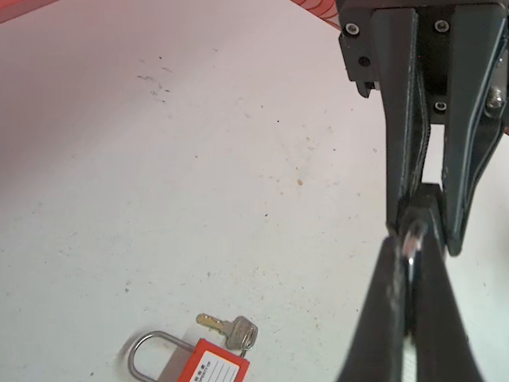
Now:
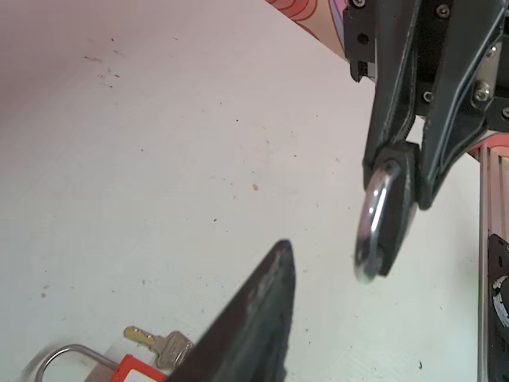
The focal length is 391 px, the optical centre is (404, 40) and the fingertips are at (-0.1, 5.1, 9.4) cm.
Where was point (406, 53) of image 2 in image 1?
[412, 78]
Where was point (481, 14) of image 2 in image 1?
[482, 29]
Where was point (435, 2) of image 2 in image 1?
[432, 18]
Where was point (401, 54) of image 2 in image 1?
[405, 80]
